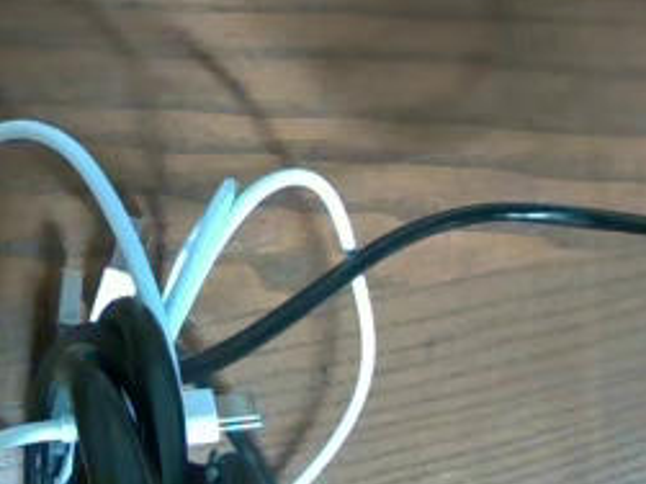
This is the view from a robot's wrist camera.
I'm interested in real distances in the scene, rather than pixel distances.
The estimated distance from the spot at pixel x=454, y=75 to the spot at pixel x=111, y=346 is 16.8 centimetres.
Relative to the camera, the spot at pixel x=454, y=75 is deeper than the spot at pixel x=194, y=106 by 4.0 centimetres.
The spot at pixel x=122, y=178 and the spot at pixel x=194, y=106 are 2.6 centimetres apart.
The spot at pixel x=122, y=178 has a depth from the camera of 19.3 centimetres.
